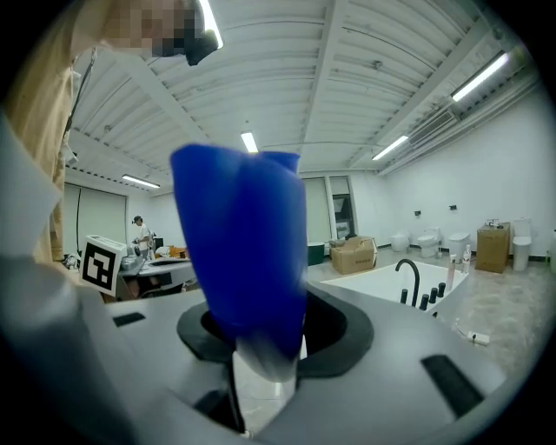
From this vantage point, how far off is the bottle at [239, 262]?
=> Maybe 0.068 m.
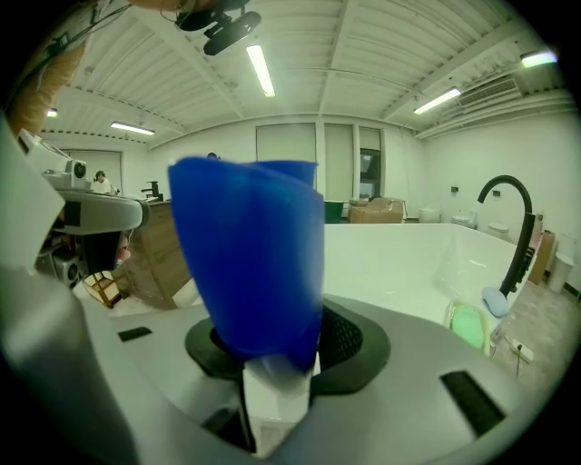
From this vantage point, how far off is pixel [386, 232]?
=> Maybe 0.762 m.
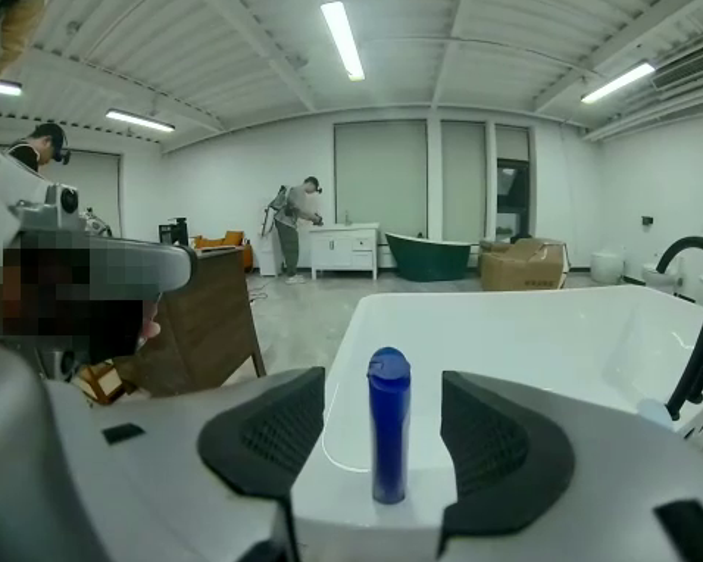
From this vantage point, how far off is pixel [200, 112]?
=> Maybe 2.888 m.
